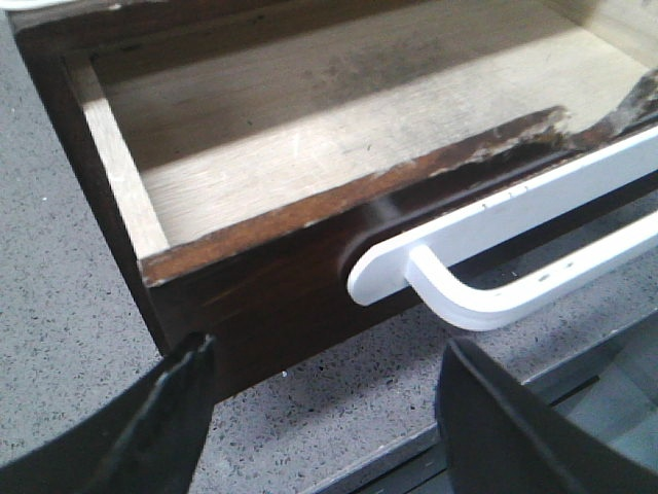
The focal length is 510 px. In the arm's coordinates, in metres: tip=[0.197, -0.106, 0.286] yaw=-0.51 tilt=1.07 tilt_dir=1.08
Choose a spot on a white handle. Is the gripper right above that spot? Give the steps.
White handle: at (467, 308)
Spot straight below the gripper: (327, 460)
Gap right in the picture ≈ 0.040 m
Gap up in the picture ≈ 0.028 m
Picture right, in the arm's axes = (cos(yaw), sin(yaw)) = (cos(-0.51), sin(-0.51)) = (0.873, -0.488)
Picture up, in the arm's axes = (-sin(yaw), cos(yaw)) = (0.488, 0.873)
Move = gap right × picture right + gap up × picture up = 0.040 × (0.873, -0.488) + 0.028 × (0.488, 0.873) = (0.049, 0.005) m
New position = tip + move = (0.197, -0.106) + (0.049, 0.005) = (0.246, -0.101) m
Length of the move = √(0.049² + 0.005²) = 0.049 m
Lined up (within 0.02 m)? 0.049 ≥ 0.02, so no
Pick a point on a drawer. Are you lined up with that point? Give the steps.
Drawer: at (252, 141)
Spot straight below the gripper: (327, 460)
Gap right in the picture ≈ -0.041 m
Gap up in the picture ≈ 0.156 m
Picture right, in the arm's axes = (cos(yaw), sin(yaw)) = (cos(-0.51), sin(-0.51)) = (0.873, -0.488)
Picture up, in the arm's axes = (-sin(yaw), cos(yaw)) = (0.488, 0.873)
Move = gap right × picture right + gap up × picture up = -0.041 × (0.873, -0.488) + 0.156 × (0.488, 0.873) = (0.040, 0.156) m
New position = tip + move = (0.197, -0.106) + (0.040, 0.156) = (0.237, 0.050) m
Length of the move = √(0.040² + 0.156²) = 0.161 m
Lined up (within 0.02 m)? 0.161 ≥ 0.02, so no
